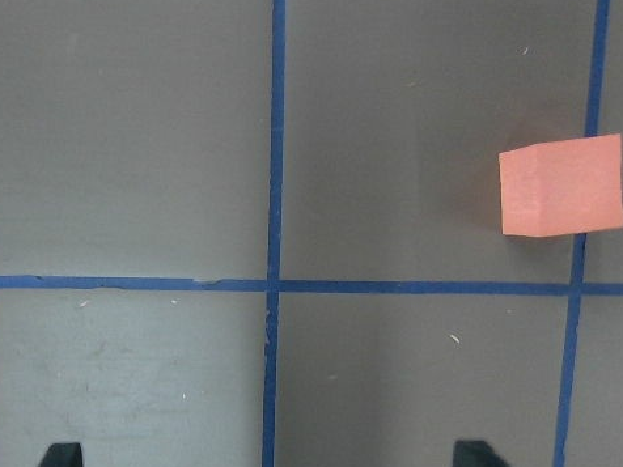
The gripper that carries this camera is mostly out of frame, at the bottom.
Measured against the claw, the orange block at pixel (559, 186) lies right.
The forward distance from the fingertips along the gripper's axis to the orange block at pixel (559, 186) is 11.0 inches.
